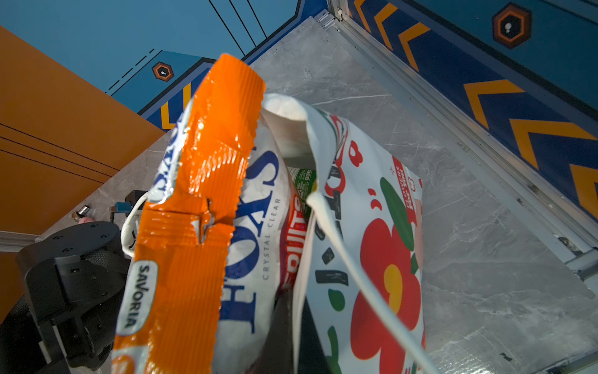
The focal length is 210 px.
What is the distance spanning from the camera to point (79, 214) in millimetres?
625

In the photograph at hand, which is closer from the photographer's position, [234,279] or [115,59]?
[234,279]

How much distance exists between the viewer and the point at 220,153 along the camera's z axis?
3.17 inches

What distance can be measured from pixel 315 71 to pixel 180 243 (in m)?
0.49

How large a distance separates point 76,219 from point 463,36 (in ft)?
3.24

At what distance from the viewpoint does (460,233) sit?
0.28 meters

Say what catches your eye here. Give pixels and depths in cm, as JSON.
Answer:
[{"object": "orange-white packet", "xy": [200, 200], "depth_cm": 7.7}]

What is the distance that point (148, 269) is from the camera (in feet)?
0.22

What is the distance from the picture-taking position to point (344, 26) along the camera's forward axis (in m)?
0.52

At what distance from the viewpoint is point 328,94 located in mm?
440

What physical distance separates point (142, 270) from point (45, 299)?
0.680 feet

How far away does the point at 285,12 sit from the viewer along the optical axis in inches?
21.14

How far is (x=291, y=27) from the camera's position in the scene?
56.3cm

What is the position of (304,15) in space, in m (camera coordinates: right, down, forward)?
(0.033, -0.412, 0.557)

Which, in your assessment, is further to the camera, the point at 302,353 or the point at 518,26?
the point at 518,26

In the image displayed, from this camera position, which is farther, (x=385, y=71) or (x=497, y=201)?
(x=385, y=71)

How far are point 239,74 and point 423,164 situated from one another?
329 millimetres

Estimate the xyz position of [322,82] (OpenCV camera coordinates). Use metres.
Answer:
(0.066, -0.200, 0.456)
